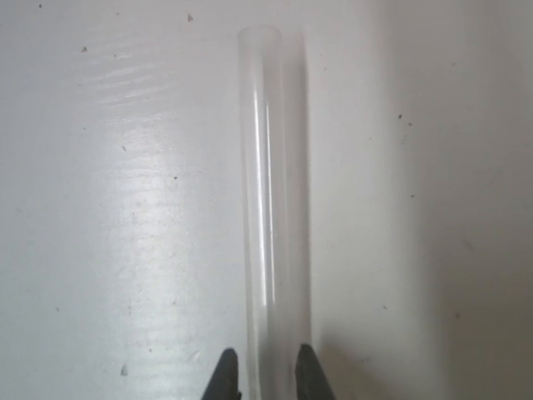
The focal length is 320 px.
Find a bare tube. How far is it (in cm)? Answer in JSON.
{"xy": [275, 282], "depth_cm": 10.7}
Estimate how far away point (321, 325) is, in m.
0.108
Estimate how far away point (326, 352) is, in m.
0.107
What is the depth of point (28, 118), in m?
0.123
